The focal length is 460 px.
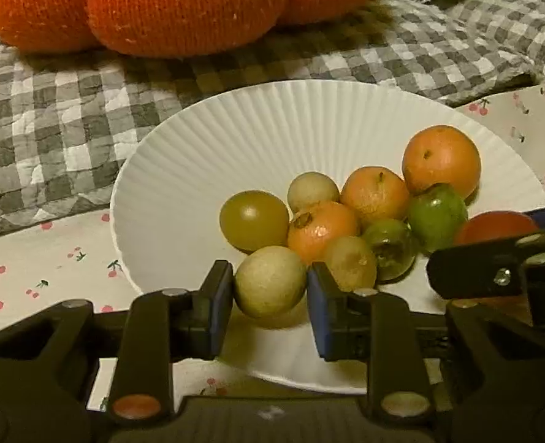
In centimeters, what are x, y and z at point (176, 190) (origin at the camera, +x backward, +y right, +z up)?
(-21.9, -4.7, 1.5)

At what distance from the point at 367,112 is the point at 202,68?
11.1cm

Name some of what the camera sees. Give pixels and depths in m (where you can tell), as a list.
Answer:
- dark red tomato [495,228]
- pale yellow round fruit [270,289]: 0.142 m
- white ribbed plate [326,127]: 0.269 m

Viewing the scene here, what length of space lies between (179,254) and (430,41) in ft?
0.90

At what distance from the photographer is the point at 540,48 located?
1.196ft

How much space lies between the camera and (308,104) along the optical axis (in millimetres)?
273

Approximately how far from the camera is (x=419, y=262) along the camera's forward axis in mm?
210

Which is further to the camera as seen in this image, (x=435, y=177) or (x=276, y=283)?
(x=435, y=177)

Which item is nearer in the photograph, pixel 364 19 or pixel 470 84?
pixel 470 84

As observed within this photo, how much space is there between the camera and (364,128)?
0.27 m

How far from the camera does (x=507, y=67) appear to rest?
1.014 ft

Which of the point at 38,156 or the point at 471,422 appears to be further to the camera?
the point at 38,156

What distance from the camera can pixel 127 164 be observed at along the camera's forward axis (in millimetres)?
211

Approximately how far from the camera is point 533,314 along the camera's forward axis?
94 millimetres

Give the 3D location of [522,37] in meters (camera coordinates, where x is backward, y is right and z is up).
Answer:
(-0.386, 0.256, 0.179)

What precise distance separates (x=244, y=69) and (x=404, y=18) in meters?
0.17

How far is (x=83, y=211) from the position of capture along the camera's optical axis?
0.25 metres

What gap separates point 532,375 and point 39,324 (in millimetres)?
93
